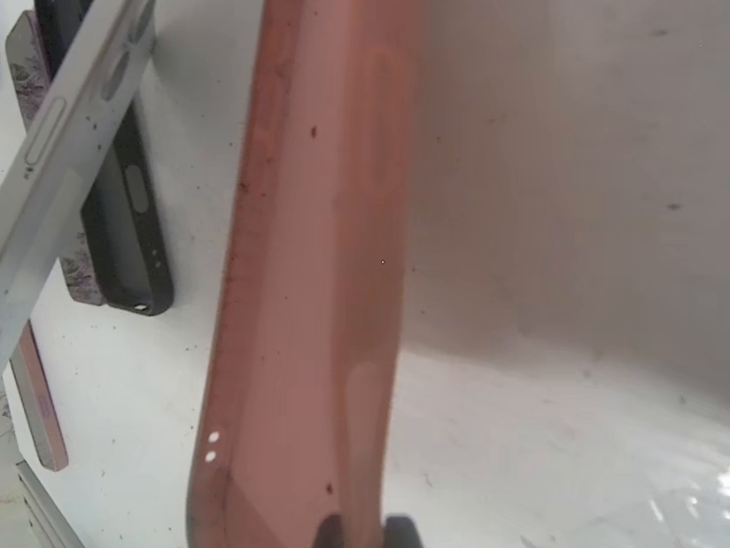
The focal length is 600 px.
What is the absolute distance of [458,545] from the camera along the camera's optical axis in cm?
16.1

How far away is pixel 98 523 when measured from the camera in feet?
1.56

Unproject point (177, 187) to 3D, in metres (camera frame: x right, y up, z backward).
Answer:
(-0.073, 0.033, -0.231)

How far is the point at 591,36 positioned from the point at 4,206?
14.3cm

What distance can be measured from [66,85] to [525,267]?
0.12 meters

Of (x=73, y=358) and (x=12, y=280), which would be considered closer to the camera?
(x=12, y=280)

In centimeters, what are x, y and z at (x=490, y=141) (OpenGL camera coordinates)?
(2.5, 2.5, -11.8)

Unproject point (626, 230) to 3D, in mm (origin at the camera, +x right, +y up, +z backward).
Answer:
(45, 7, -103)

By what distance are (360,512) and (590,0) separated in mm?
83

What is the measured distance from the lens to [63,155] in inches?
6.25

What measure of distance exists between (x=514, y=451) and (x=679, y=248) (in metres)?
0.06

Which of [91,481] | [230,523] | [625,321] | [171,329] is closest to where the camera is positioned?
[625,321]

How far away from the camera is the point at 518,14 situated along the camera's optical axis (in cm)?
10.5

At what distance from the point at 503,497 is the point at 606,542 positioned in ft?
0.08

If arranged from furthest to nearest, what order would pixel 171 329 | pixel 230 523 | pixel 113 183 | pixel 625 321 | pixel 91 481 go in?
pixel 91 481 → pixel 171 329 → pixel 113 183 → pixel 230 523 → pixel 625 321

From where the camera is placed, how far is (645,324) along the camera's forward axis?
10.6 centimetres

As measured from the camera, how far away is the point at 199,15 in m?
0.19

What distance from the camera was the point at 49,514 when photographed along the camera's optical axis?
64.9 centimetres

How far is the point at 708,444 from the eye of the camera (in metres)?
0.10

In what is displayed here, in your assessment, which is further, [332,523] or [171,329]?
[171,329]

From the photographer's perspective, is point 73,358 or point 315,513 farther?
point 73,358

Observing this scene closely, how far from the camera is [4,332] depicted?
165 millimetres

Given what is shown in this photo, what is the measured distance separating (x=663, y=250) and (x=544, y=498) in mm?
61
